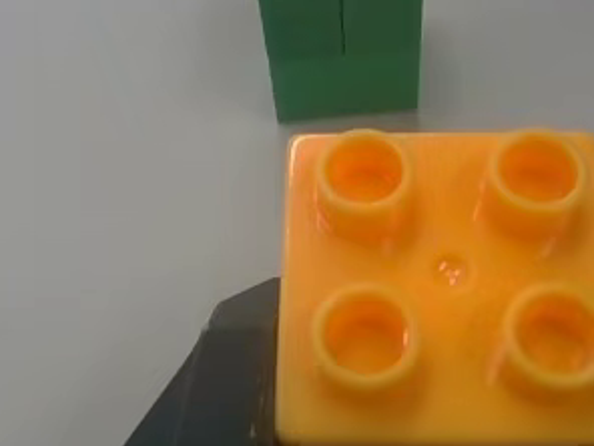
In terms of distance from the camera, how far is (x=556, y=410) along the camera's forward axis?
6.8 centimetres

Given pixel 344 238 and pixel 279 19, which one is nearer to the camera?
pixel 344 238

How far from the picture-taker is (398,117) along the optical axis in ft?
0.554

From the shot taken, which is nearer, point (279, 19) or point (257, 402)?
point (257, 402)

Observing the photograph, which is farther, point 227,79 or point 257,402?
point 227,79

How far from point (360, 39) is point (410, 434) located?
10.3 cm

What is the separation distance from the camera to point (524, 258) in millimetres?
75

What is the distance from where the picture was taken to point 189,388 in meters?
0.071

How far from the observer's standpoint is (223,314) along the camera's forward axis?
0.084 meters

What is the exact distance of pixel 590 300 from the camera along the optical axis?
0.226 feet

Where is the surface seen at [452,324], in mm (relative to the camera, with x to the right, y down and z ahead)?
(14, 9, 72)

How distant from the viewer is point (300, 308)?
7.5 cm

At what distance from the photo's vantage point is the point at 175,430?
0.066 m

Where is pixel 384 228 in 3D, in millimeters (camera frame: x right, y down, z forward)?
(8, 1, 76)

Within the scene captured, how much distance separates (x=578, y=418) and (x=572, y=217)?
0.020 meters

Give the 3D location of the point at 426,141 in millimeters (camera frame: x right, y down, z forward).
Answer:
(13, -8, 82)

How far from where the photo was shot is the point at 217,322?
0.082 meters

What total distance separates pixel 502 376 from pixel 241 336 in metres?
0.026
